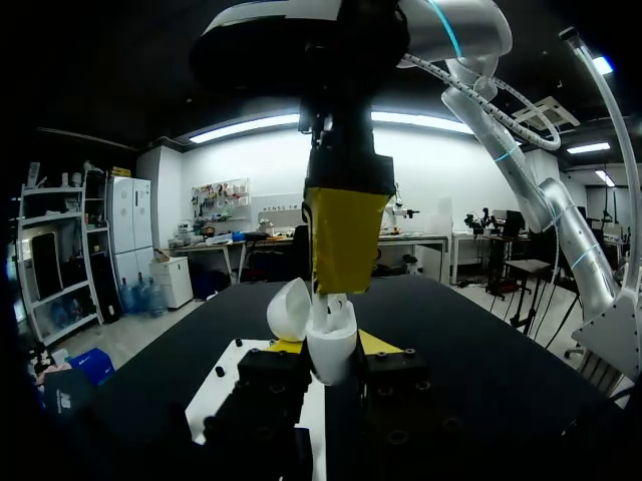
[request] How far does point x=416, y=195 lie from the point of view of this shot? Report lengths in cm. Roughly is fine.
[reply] 301 cm
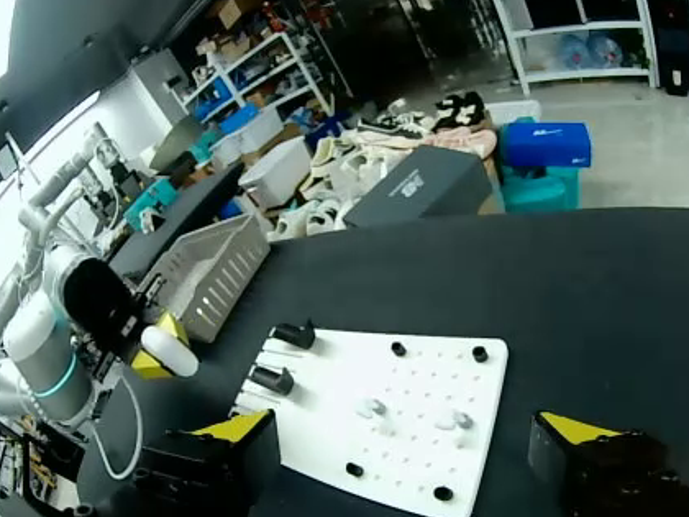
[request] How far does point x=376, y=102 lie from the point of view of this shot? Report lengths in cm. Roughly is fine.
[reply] 387 cm
